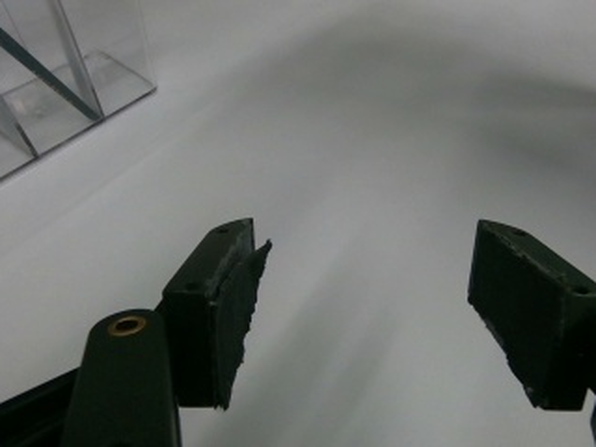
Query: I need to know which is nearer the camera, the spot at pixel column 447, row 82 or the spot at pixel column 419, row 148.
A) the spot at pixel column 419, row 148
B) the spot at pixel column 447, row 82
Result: A
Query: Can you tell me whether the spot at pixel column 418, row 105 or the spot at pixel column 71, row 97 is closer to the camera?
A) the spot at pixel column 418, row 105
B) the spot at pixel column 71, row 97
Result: B
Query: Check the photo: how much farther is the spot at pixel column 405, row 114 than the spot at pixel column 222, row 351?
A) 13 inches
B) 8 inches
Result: B
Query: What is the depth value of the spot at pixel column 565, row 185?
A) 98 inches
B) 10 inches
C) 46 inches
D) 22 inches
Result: B
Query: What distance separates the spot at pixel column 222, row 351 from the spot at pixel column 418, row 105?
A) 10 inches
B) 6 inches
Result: A
